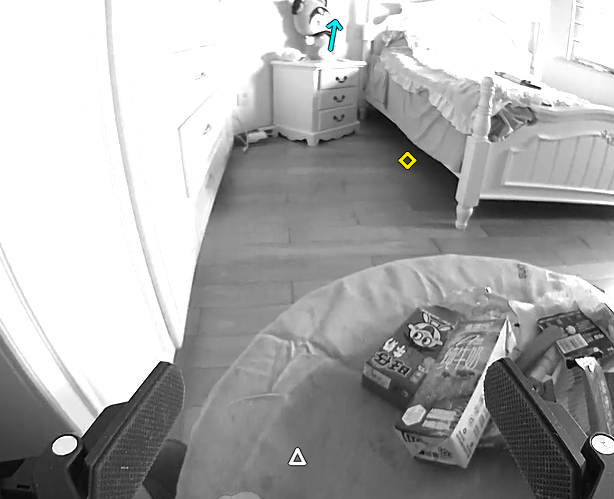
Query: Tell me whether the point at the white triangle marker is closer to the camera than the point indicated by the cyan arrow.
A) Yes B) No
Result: A
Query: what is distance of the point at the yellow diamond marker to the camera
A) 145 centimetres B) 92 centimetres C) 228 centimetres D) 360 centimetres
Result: C
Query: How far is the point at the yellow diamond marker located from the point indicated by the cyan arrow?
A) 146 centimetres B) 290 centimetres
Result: A
